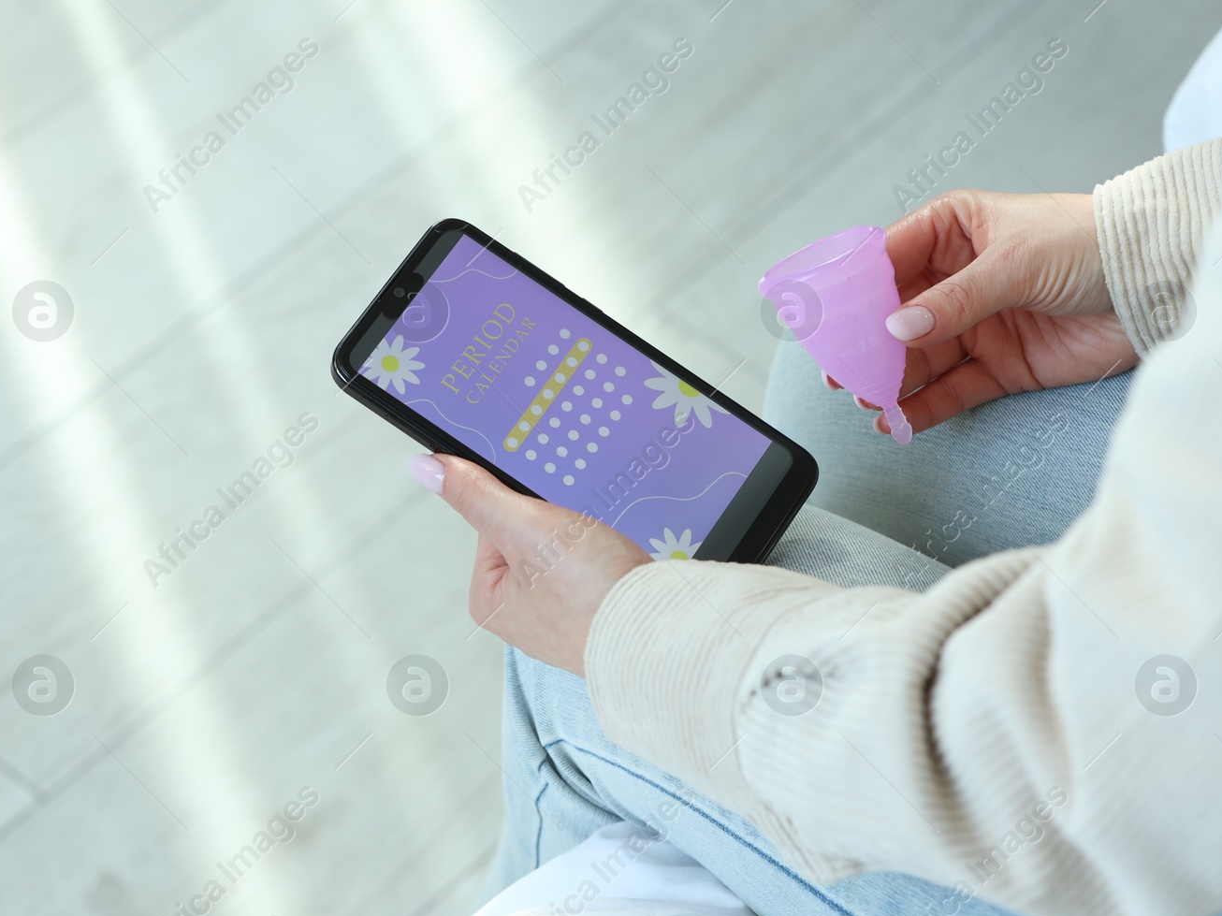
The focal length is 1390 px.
[INFO] the smartphone estimated length: 5.5 inches
[INFO] length estimate for the pink menstrual cup at x=845, y=314: 2.5 inches
[INFO] direct distance the smartphone at x=570, y=403–the pink menstrual cup at x=845, y=314: 3.4 inches
[INFO] estimated depth of the pink menstrual cup at x=845, y=314: 16.0 inches
